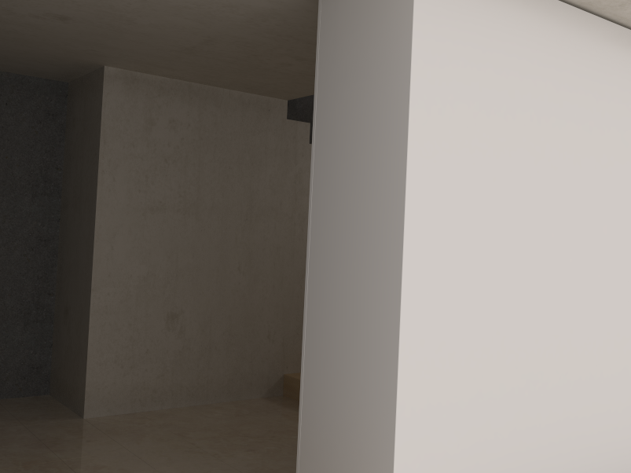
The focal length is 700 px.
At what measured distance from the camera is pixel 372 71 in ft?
9.11

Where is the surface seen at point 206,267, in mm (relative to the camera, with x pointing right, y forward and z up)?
(-856, 5459, -242)

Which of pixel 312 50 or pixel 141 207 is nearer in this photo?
pixel 312 50

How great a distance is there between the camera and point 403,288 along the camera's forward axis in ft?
8.55

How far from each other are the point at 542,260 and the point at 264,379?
10.6 feet

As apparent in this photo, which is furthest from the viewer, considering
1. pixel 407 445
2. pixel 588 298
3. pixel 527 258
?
pixel 588 298

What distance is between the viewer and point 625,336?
3566 mm

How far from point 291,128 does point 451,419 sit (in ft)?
11.8

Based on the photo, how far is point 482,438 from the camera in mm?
2905

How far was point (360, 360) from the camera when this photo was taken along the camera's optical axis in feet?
9.09

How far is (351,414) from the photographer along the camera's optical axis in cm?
280

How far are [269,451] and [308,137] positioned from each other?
2.75 meters

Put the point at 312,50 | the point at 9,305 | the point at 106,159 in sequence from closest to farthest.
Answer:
the point at 312,50, the point at 106,159, the point at 9,305

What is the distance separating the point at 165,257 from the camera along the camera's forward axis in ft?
17.2

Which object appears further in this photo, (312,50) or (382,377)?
(312,50)

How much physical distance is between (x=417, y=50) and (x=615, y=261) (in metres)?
1.63

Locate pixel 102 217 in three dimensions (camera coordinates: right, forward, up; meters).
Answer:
(-1.52, 4.94, 0.14)

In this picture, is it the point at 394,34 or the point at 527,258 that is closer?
the point at 394,34

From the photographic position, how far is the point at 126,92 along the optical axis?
5.02 m

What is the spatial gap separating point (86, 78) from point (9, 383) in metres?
2.41

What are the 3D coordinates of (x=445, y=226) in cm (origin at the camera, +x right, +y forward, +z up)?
(51, 274, 4)

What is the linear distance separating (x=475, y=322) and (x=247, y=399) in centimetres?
326

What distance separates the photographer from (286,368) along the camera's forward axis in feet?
19.5
